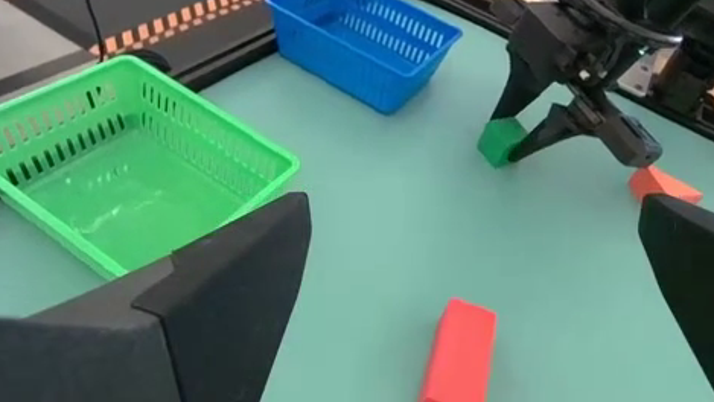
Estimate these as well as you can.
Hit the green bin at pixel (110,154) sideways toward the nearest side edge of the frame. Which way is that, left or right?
Left
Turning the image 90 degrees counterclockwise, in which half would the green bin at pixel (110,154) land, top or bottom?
Bottom
